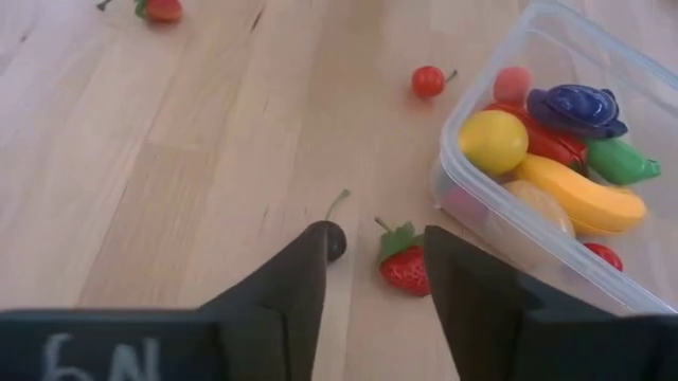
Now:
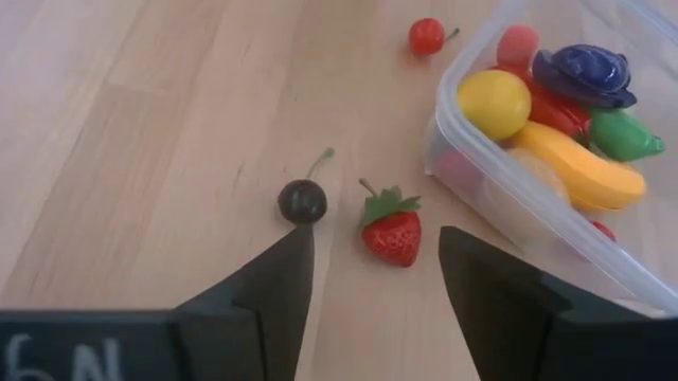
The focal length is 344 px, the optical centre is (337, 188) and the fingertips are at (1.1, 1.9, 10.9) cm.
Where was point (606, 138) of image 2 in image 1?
[603, 164]
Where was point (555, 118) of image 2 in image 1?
[552, 149]
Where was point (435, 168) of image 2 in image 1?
[444, 202]
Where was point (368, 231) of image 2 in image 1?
[386, 266]
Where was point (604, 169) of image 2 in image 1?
[602, 195]
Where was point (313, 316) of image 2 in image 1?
[339, 347]
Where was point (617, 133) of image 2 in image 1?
[613, 160]
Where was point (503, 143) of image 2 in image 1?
[505, 177]
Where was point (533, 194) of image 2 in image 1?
[533, 225]
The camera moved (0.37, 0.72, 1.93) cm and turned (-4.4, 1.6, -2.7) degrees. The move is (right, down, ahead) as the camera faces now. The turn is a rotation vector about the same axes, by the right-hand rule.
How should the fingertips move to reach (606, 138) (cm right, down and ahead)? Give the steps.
Same point in image 1: (603, 164)
Lens distortion: small
With the camera's turn undone = (603, 164) rotated by (4.4, -1.6, 2.7) degrees = (591, 150)
Shift in x = 591 - 606 = -15 px
Pixels from centre = 591 - 337 = 254 px
Depth = (focal length × move right - pixels from centre × move ahead) / shift = (344 × 0.37 - 254 × 1.93) / (-15) = (127.28 - 490.22) / (-15) = -362.94 / (-15) = 24.2 cm
Right of the camera ≈ 19.2 cm
Down from the camera ≈ -3.6 cm
From the fingertips = (right, down, depth) - fingertips = (19.2, -3.6, 24.2) - (1.1, 1.9, 10.9) = (18.1, -5.5, 13.3) cm
Between the fingers? no
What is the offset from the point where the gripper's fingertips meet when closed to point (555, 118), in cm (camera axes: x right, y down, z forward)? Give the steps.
Same point in image 1: (552, 149)
Lens distortion: small, but the shift is too small to rely on once the turn is undone
Depth by eye ≈ 21.8 cm
Right of the camera ≈ 14.0 cm
Down from the camera ≈ -4.5 cm
From the fingertips = (right, down, depth) - fingertips = (14.0, -4.5, 21.8) - (1.1, 1.9, 10.9) = (12.9, -6.4, 10.9) cm
Between the fingers? no
